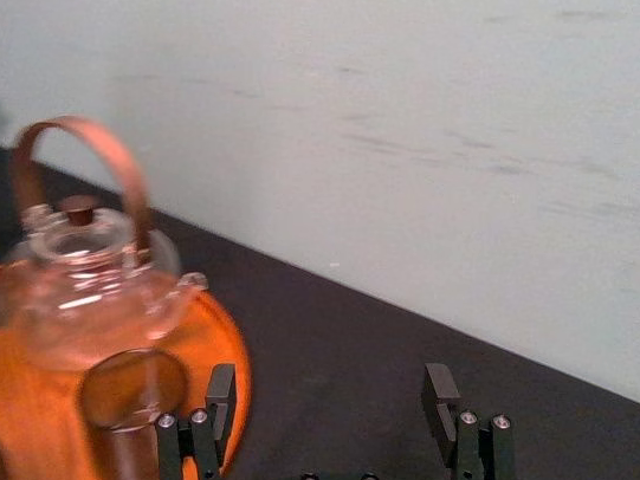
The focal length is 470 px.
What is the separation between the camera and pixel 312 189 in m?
0.498

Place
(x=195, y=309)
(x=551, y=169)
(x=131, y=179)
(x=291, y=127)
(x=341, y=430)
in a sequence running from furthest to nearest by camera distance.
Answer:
(x=291, y=127) → (x=195, y=309) → (x=551, y=169) → (x=341, y=430) → (x=131, y=179)

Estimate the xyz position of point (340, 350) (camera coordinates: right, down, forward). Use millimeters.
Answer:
(18, 99, 419)

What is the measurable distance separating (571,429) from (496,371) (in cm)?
7.1

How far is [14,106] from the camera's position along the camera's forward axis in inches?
29.12

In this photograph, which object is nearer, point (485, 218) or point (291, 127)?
point (485, 218)

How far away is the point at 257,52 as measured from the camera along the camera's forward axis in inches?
18.65

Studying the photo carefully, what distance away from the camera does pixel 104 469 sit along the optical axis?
0.892 feet

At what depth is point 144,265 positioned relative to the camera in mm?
352

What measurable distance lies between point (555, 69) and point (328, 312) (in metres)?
0.286

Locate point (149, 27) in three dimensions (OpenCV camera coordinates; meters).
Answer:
(-0.199, -0.248, 0.536)

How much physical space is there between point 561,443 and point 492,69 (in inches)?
11.54

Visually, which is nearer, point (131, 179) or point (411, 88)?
point (131, 179)

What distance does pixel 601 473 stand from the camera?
1.083ft

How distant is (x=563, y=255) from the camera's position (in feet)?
1.285

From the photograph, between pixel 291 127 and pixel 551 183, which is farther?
pixel 291 127

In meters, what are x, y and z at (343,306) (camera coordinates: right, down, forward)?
(0.024, 0.068, 0.475)

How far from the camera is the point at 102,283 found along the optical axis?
342 mm

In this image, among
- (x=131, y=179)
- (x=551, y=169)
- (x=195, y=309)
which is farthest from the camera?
(x=195, y=309)

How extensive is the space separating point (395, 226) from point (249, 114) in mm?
201

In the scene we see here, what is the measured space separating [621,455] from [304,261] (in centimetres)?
33.8

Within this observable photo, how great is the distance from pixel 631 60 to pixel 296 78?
0.279 metres

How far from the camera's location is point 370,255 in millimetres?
490
